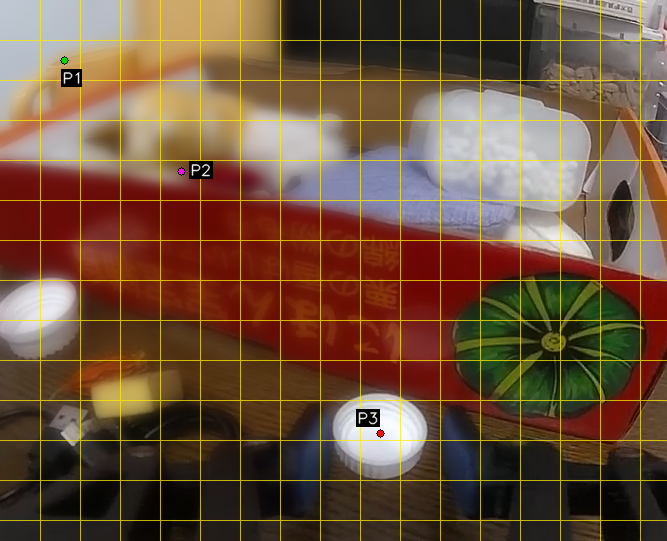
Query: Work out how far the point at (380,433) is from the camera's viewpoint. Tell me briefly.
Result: The point at (380,433) sits about 6.3 in away.
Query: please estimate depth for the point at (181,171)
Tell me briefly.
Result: About 11.1 in from the camera.
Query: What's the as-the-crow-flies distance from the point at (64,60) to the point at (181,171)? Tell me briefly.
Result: About 12.4 in, straight-line.
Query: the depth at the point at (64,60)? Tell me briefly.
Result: Close to 18.4 in.
